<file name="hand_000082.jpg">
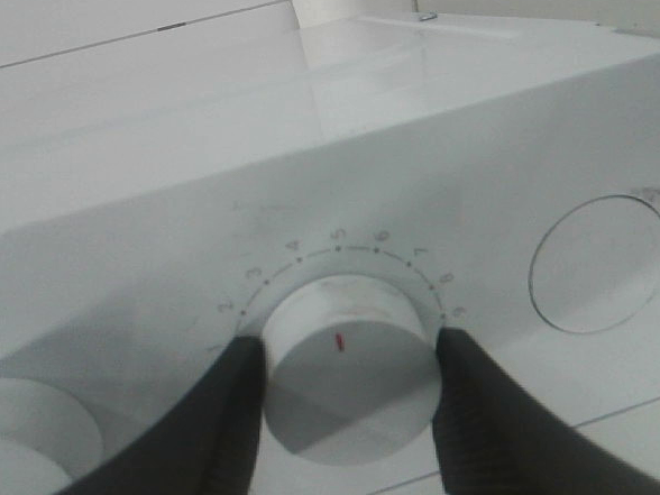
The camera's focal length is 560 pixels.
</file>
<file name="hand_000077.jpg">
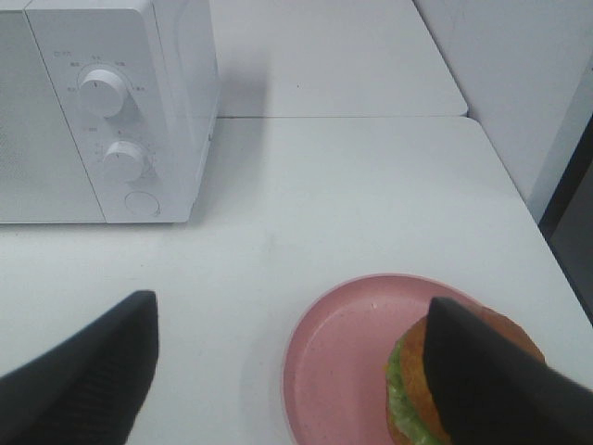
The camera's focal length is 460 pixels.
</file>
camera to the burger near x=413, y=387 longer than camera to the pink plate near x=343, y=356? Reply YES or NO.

NO

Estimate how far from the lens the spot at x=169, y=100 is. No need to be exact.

The picture puts the spot at x=169, y=100 at a depth of 432 millimeters.

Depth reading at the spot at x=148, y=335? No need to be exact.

In camera coordinates, the spot at x=148, y=335 has a depth of 109 millimeters.

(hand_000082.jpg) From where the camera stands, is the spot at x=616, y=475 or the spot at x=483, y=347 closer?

Between the spot at x=616, y=475 and the spot at x=483, y=347, the one more in the foreground is the spot at x=616, y=475.

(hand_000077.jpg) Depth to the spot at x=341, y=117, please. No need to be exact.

The depth of the spot at x=341, y=117 is 703 millimeters.

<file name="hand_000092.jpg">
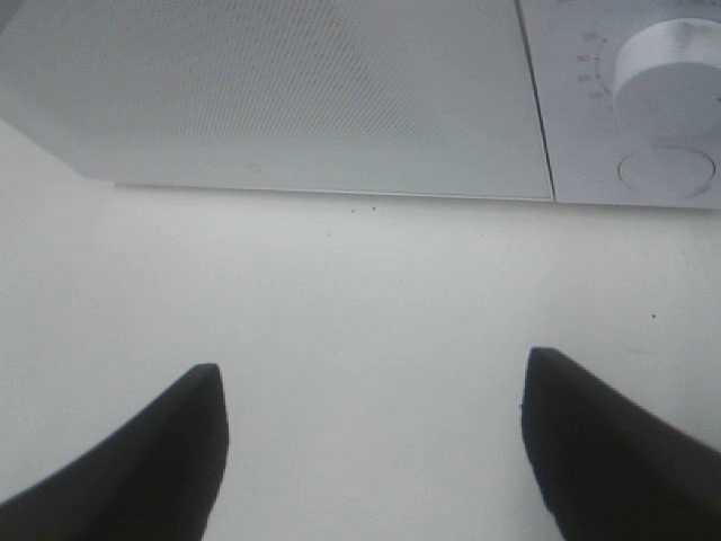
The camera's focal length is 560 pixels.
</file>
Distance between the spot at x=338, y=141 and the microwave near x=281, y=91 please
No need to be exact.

The spot at x=338, y=141 and the microwave near x=281, y=91 sit about 37 millimeters from each other.

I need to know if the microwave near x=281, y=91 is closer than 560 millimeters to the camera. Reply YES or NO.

YES

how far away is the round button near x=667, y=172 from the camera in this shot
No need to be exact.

The picture puts the round button near x=667, y=172 at a depth of 224 millimeters.

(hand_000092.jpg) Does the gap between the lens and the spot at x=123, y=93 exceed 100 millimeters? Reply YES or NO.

YES

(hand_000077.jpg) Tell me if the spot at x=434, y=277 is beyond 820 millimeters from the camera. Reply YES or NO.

NO

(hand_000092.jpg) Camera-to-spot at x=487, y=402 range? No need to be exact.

The estimated depth of the spot at x=487, y=402 from the camera is 256 millimeters.

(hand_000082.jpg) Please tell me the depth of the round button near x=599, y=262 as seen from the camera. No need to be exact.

The camera is separated from the round button near x=599, y=262 by 124 millimeters.

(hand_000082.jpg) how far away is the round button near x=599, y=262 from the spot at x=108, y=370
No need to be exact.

The round button near x=599, y=262 lies at a distance from the spot at x=108, y=370 of about 108 millimeters.

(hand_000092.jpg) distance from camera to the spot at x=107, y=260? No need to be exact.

Seen from the camera, the spot at x=107, y=260 lies at a depth of 407 millimeters.

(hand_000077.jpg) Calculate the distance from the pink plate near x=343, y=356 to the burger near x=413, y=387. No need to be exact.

As the crow flies, the pink plate near x=343, y=356 to the burger near x=413, y=387 is 116 millimeters.

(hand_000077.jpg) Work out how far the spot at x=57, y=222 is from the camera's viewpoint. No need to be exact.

The spot at x=57, y=222 has a depth from the camera of 518 millimeters.

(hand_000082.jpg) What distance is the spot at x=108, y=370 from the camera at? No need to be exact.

The estimated depth of the spot at x=108, y=370 from the camera is 118 millimeters.

